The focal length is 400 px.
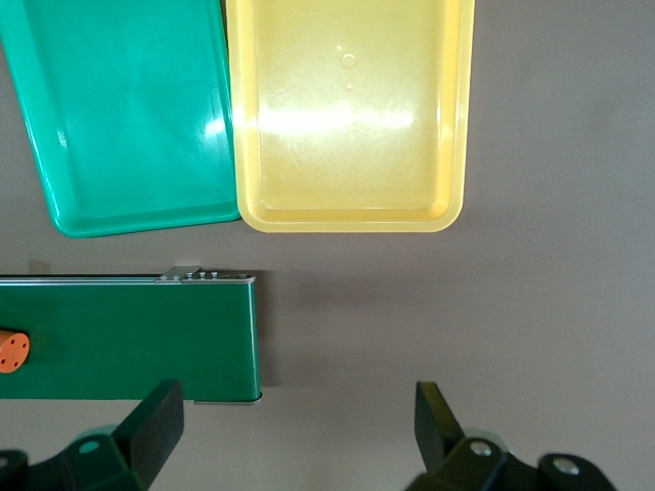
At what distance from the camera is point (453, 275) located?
1.662 feet

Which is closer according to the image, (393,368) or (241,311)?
(241,311)

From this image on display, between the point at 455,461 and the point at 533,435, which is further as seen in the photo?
the point at 533,435

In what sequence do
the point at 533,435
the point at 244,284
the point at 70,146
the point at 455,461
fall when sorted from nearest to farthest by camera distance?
1. the point at 455,461
2. the point at 244,284
3. the point at 70,146
4. the point at 533,435

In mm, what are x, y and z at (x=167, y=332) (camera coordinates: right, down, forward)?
(-192, 101, 466)

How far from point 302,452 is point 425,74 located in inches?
21.05

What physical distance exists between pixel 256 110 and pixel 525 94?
0.315m

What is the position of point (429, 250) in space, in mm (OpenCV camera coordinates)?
(125, 4, 501)

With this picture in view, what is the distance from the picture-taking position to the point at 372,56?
453mm

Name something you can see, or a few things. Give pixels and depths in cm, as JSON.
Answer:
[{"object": "yellow tray", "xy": [348, 113], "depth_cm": 46.8}, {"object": "green tray", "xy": [124, 113], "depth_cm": 47.9}]

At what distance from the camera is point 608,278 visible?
0.500 meters

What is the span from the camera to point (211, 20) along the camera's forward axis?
0.443 m

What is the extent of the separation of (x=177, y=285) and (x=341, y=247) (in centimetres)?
20.1

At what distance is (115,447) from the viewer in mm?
109

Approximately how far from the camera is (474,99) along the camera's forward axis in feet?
1.507

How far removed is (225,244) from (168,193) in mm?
96

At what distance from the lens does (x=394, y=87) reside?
459 millimetres

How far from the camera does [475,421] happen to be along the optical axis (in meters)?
0.552
